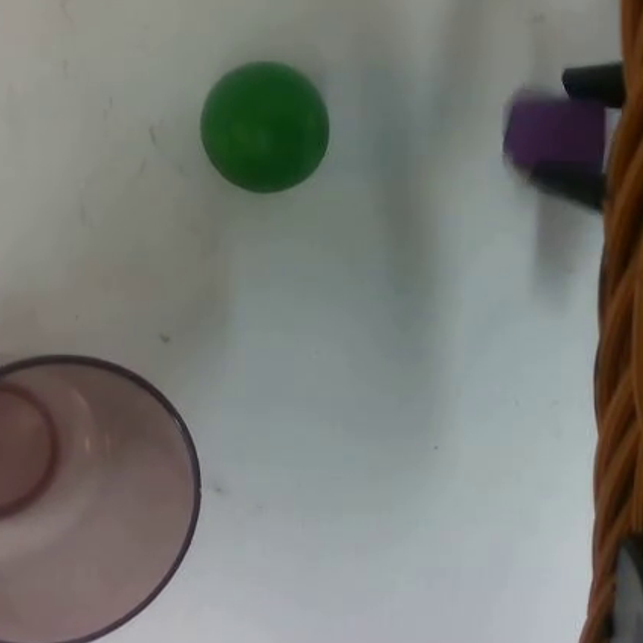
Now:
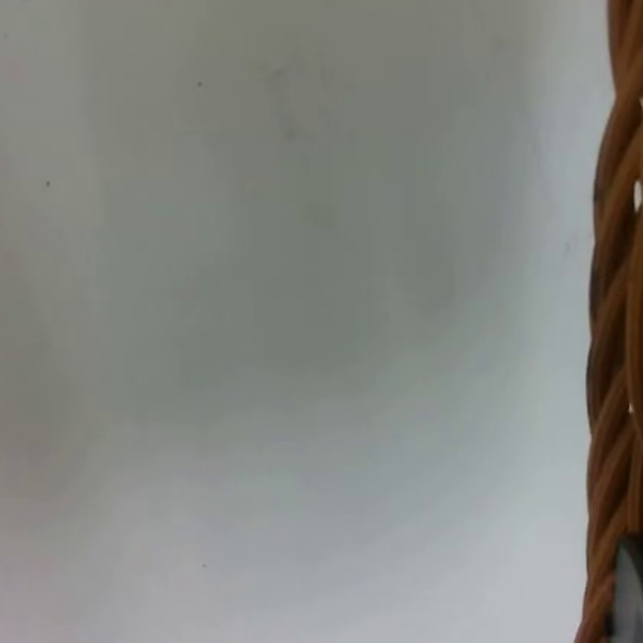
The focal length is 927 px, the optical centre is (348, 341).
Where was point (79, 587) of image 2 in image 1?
out of view
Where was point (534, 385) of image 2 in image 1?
out of view
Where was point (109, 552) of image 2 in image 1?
out of view
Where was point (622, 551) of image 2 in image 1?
on the gripper
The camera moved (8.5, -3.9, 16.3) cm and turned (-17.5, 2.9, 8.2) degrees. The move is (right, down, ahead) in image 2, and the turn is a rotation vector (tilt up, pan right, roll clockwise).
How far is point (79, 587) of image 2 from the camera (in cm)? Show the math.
Match in image 1: out of view, so can't triangulate
Estimated depth ~ 25.1 cm
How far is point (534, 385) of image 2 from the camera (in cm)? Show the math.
Match in image 1: out of view, so can't triangulate
Estimated depth ~ 33.3 cm
